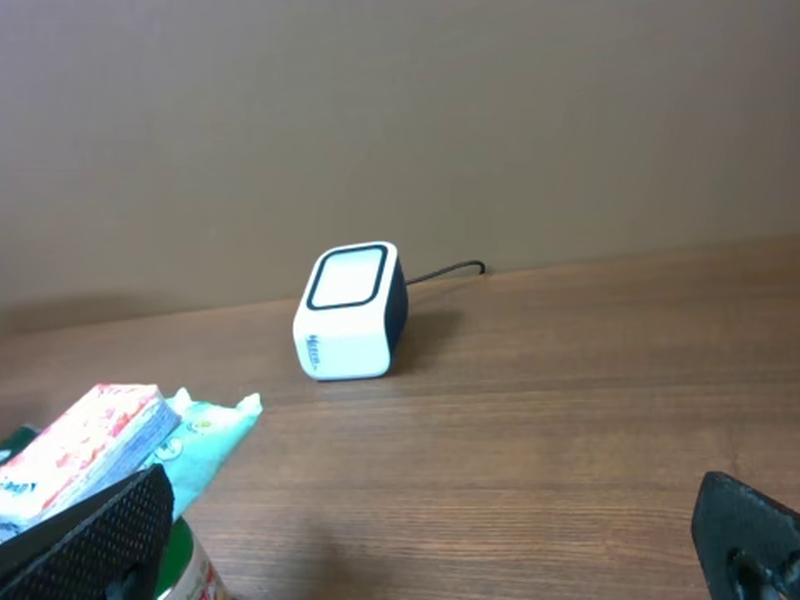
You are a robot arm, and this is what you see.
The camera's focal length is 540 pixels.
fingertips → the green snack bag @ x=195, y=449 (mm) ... 203
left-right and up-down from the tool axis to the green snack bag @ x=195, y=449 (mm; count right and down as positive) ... (-115, 102)
